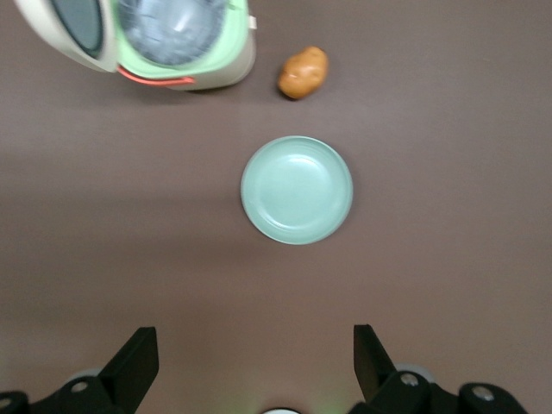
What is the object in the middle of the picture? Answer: A pale green round plate.
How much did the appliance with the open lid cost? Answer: I can't tell its price from the photo.
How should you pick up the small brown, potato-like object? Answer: I should close my gripper gently around its sides, so that it doesn't roll away or get squashed.
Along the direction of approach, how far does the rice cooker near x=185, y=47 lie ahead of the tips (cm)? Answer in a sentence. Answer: Along the gripper's pointing direction, the rice cooker near x=185, y=47 lies ahead of the fingertips by 30.7 centimeters.
